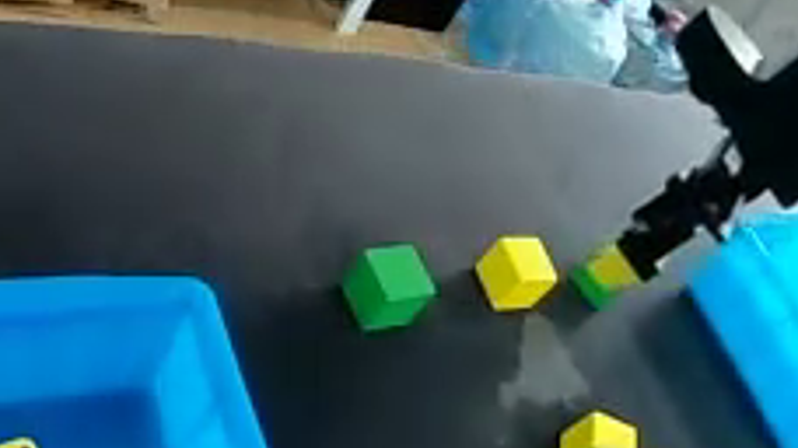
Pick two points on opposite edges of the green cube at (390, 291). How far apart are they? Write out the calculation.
Actual size ≈ 4.3 cm
Edges: (369, 249), (407, 325)
Apparent size = sqrt((407 - 369)^2 + (325 - 249)^2) = 85 px
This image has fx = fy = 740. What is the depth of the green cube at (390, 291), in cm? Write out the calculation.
Depth = focal length * actual size / apparent size = 740 * 4.3 / 85 = 37.4 cm
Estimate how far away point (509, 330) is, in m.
0.400
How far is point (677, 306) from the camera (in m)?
0.480
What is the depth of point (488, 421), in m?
0.351
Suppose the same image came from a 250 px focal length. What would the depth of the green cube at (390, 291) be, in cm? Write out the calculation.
Depth = focal length * actual size / apparent size = 250 * 4.3 / 85 = 12.6 cm
